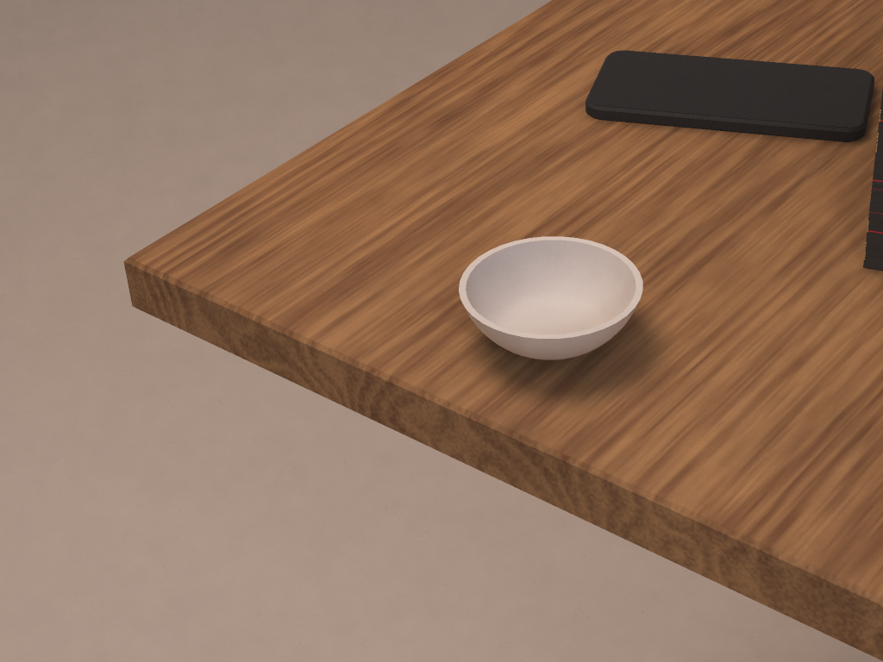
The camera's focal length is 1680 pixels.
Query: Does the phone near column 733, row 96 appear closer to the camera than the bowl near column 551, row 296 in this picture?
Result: no
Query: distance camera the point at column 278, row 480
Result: 1.827m
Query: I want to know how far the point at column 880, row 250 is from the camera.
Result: 0.749m
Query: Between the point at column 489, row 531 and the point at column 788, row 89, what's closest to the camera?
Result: the point at column 788, row 89
